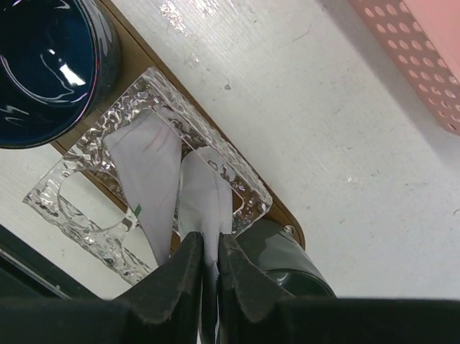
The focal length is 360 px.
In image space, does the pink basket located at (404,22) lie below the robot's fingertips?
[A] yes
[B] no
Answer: B
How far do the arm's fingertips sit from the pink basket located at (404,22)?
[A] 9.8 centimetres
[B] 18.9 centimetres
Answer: B
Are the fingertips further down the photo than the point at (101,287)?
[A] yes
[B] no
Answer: B
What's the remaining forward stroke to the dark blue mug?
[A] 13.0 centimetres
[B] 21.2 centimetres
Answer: A
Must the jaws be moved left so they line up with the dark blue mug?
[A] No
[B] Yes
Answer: B
